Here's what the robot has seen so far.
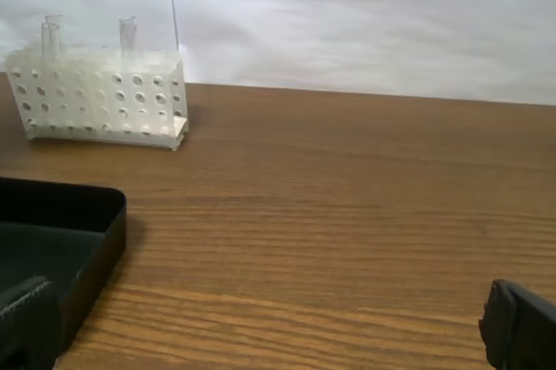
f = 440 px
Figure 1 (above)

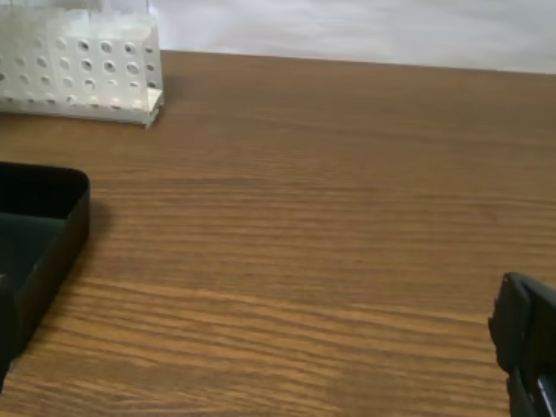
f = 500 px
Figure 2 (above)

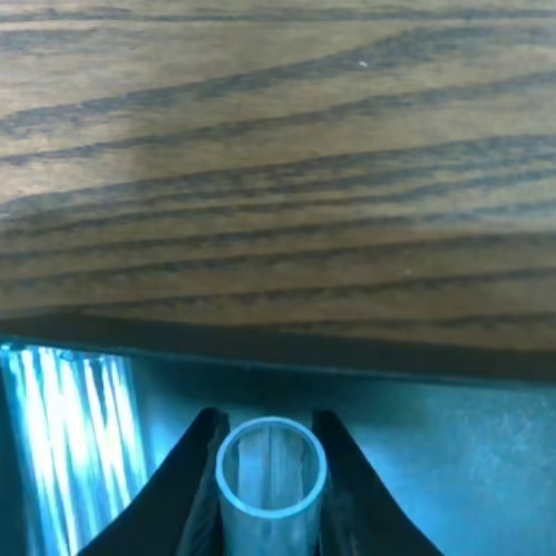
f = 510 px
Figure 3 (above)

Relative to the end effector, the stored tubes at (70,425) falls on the left.
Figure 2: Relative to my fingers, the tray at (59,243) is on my left.
